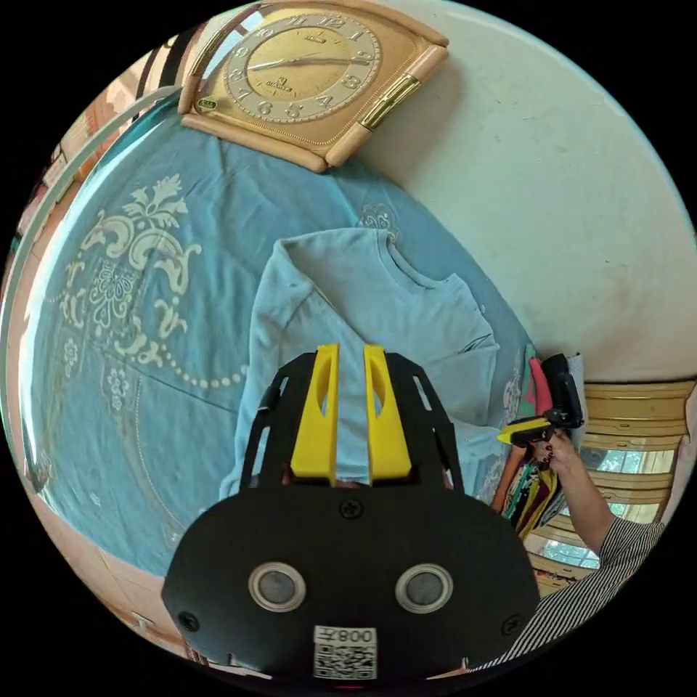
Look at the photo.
From where this photo was taken, how far away is the spot at pixel 298,284?
(A) 61 cm (B) 15 cm (C) 38 cm (D) 24 cm
Answer:
C
Depth to the spot at pixel 269,259, please.
(A) 20 cm (B) 37 cm (C) 11 cm
Answer:
B
What's the depth of the spot at pixel 227,274 in this frame?
(A) 22 cm (B) 34 cm (C) 51 cm
Answer:
B
